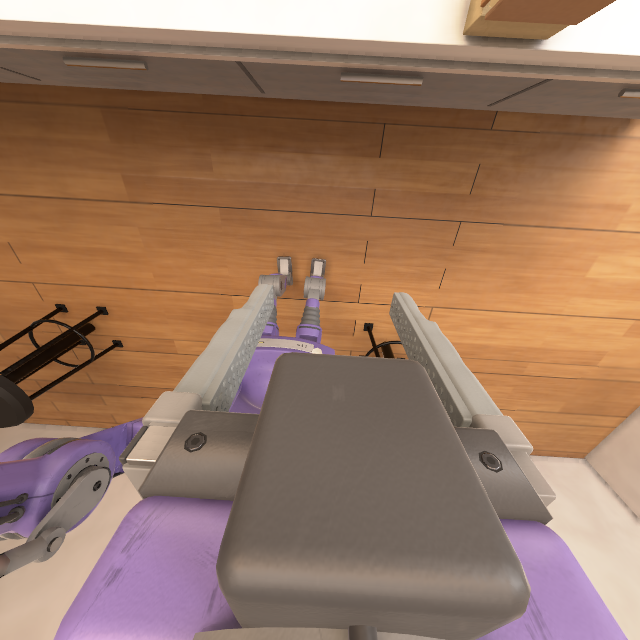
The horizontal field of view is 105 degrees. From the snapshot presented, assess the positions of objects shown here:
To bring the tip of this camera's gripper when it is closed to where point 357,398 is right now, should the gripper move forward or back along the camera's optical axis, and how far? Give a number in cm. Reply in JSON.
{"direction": "back", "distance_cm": 12.7}

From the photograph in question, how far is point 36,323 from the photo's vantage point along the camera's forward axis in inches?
57.36

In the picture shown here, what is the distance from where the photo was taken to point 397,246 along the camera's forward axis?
54.08 inches

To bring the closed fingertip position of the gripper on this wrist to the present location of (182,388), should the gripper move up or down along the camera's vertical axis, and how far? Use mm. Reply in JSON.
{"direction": "down", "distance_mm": 37}

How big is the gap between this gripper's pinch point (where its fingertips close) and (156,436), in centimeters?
12.4

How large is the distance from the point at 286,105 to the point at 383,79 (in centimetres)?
55.5

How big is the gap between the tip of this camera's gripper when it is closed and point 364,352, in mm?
1651

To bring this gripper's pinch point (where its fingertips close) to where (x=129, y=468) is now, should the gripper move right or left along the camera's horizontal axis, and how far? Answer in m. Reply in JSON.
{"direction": "left", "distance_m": 0.056}

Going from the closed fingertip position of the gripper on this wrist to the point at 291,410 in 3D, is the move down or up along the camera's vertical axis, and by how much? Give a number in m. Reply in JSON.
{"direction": "down", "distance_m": 0.029}

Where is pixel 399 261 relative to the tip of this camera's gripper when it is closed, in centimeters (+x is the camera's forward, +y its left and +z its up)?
(124.9, -45.6, 32.8)

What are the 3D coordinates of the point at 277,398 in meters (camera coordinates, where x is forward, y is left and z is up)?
(0.040, 0.007, -0.013)

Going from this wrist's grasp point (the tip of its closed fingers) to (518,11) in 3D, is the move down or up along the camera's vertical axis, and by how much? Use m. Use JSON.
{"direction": "up", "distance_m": 0.342}

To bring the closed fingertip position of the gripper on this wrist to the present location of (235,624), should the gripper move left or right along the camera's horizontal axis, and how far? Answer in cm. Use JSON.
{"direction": "left", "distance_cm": 2.0}

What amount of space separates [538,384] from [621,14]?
2196 millimetres

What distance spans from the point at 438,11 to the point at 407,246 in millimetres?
1091

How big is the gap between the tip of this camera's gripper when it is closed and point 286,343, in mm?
625

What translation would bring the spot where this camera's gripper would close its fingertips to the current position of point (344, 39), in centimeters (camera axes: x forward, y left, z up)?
(18.2, -2.7, 39.1)

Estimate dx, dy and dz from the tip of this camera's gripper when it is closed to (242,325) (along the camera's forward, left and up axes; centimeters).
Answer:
(-5.1, 4.6, -1.7)

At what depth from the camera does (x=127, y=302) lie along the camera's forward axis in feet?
5.326

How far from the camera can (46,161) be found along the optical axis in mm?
1221
